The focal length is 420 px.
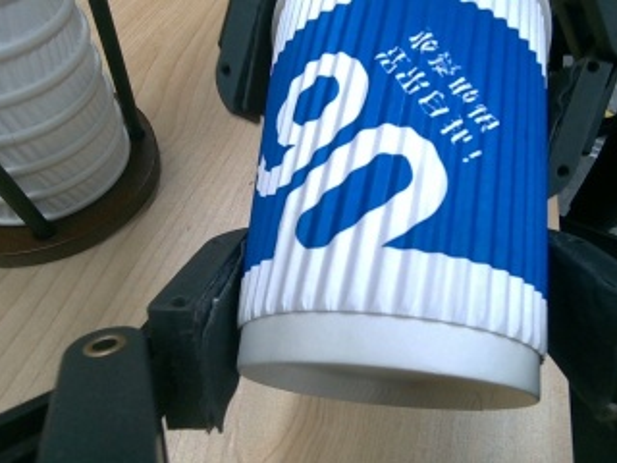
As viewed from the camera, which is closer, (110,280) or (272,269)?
(272,269)

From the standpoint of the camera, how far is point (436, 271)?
6.0 cm

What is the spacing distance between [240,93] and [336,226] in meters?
0.066

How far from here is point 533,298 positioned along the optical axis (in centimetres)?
6.5

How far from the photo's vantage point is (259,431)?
161 millimetres

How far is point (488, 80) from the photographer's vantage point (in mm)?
68

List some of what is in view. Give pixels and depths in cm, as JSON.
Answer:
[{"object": "cup", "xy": [402, 193], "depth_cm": 6.3}]

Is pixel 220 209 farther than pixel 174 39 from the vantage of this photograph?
No

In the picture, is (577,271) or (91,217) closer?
(577,271)

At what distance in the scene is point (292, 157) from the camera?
72 millimetres

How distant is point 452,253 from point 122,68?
176mm

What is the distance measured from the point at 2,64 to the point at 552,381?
0.237 metres

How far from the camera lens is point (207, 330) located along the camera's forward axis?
2.72 inches

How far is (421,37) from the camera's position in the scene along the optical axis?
0.069 meters

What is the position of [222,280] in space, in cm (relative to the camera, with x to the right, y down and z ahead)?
(-1.5, 0.9, 7.8)

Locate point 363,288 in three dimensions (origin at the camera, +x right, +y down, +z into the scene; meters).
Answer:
(0.008, 0.008, 0.060)

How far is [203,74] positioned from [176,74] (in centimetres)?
1.6

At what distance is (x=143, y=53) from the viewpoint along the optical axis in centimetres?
27.2
